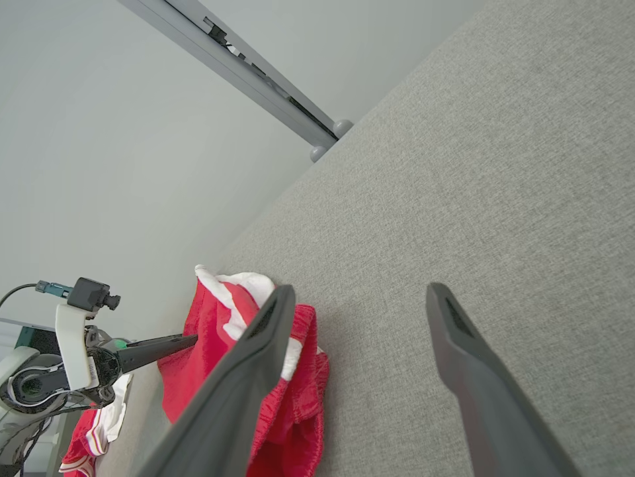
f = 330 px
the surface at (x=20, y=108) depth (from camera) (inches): 21.1
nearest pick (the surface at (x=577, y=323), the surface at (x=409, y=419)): surface at (x=577, y=323)
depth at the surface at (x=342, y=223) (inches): 11.3
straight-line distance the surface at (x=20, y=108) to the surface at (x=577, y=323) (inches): 29.5
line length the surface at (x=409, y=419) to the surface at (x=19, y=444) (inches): 15.3
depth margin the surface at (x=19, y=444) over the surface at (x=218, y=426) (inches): 10.5
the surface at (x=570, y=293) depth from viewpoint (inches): 5.1
